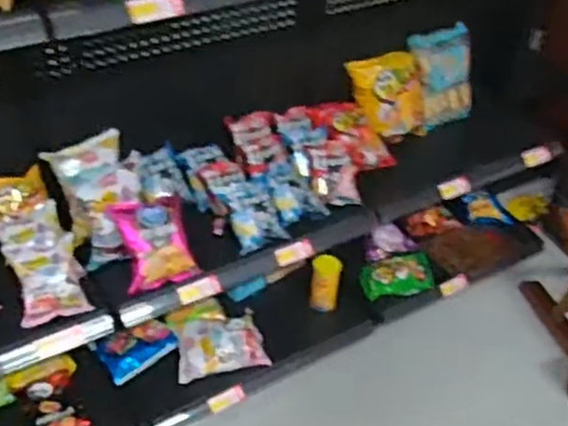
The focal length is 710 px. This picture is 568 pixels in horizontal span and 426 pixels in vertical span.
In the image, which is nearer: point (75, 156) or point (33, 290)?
point (33, 290)

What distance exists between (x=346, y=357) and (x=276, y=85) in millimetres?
727

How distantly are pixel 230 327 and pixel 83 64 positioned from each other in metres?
0.693

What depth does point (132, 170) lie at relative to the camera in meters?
1.563

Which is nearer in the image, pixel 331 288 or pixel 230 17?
pixel 230 17

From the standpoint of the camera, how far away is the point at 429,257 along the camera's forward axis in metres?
2.053

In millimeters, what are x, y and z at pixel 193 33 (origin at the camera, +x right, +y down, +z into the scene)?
(-196, -389, 1630)

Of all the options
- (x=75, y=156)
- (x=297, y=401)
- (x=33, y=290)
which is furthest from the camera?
(x=297, y=401)

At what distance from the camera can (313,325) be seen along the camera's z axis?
1890 mm

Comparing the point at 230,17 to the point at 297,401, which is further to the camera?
the point at 297,401

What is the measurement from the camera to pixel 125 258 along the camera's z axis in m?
1.549

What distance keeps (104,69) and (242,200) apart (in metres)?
0.402

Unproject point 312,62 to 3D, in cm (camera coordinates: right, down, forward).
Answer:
(7.6, -37.3, 185.4)

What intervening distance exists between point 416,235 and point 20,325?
1.115 m

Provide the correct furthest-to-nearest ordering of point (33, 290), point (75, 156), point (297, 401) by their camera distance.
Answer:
point (297, 401) > point (75, 156) > point (33, 290)

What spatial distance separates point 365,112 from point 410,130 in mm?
157

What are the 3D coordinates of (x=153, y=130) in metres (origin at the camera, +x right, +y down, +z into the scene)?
(-0.303, -0.186, 1.715)

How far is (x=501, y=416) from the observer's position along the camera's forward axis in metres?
1.846

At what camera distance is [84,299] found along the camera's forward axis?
58.48 inches

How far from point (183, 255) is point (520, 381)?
983 millimetres

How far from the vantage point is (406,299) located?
1977 millimetres

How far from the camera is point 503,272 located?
2.090 metres

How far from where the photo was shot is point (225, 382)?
1.738 metres
